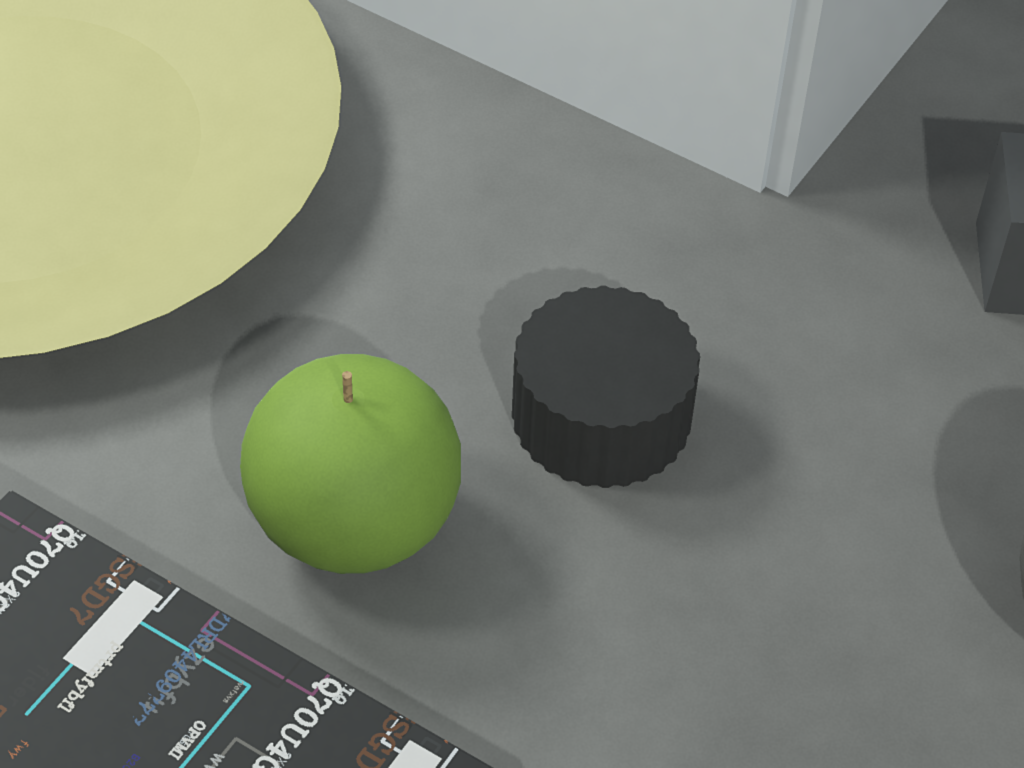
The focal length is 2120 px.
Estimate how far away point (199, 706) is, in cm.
53.2
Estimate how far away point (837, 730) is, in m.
0.564
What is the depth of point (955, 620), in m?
0.587
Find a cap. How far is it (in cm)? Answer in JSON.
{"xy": [604, 386], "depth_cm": 60.1}
